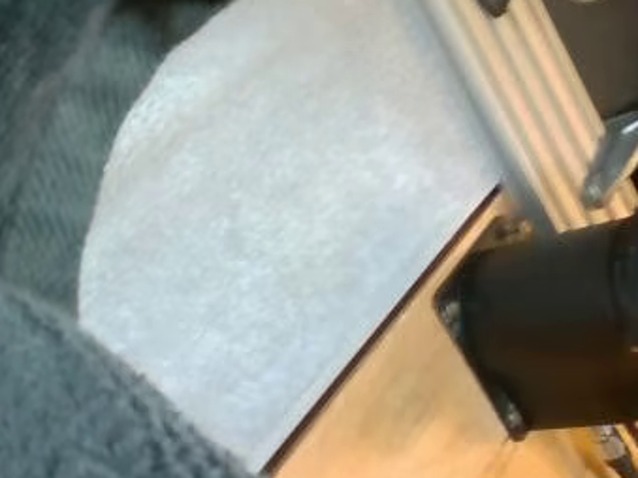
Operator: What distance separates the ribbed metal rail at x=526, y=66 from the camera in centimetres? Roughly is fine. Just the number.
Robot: 63
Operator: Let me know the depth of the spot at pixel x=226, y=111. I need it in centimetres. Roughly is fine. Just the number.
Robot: 48
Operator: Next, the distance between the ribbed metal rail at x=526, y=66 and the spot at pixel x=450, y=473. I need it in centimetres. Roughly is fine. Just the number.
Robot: 22
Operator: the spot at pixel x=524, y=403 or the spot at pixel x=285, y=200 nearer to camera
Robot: spot at pixel x=285, y=200
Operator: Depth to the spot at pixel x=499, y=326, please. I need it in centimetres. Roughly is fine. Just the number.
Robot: 56
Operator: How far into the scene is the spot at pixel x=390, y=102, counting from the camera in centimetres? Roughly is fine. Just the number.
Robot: 55
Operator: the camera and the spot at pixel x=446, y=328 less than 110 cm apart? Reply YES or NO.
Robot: YES
